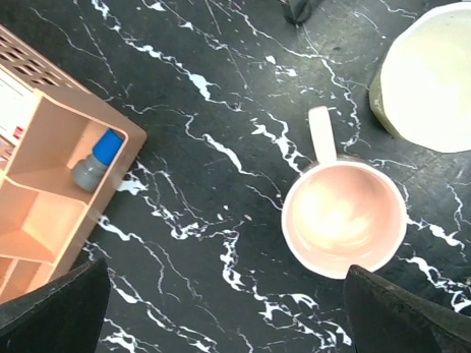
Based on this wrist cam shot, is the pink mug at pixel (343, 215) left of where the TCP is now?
no
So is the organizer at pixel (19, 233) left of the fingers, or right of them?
left
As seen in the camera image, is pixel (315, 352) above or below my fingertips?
below
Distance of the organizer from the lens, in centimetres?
41.6
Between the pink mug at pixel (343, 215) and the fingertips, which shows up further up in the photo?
the pink mug at pixel (343, 215)
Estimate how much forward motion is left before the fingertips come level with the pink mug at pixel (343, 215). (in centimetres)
16.2
